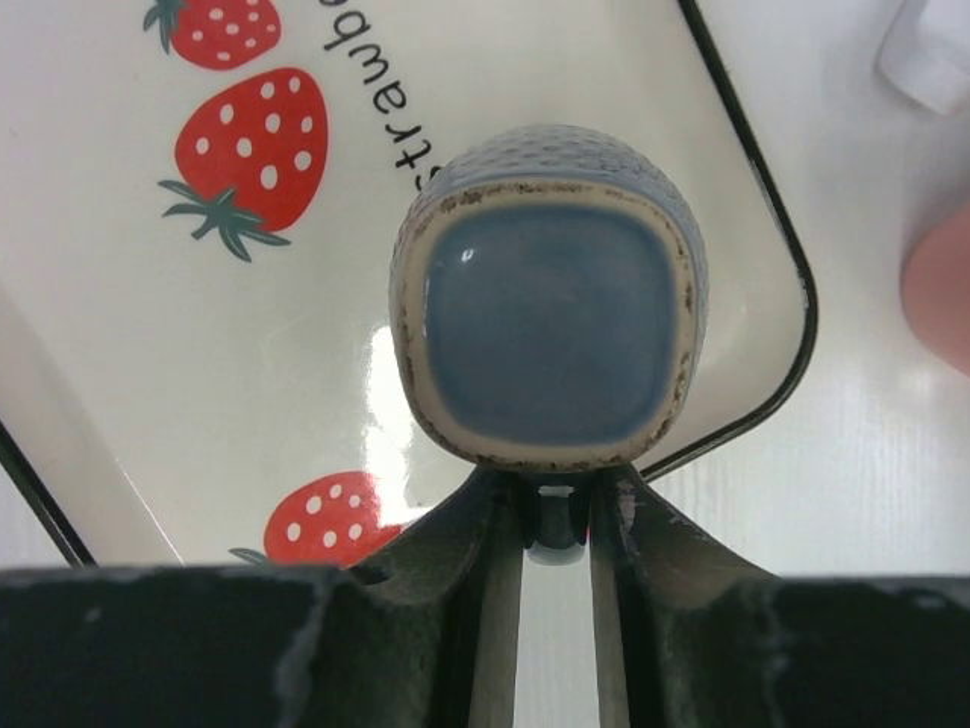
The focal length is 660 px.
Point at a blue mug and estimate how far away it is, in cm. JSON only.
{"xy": [547, 273], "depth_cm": 8.8}
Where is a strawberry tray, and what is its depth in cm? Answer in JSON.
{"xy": [178, 152], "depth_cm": 21.3}
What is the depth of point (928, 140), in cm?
24.2
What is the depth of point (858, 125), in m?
0.24
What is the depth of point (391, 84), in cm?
21.8
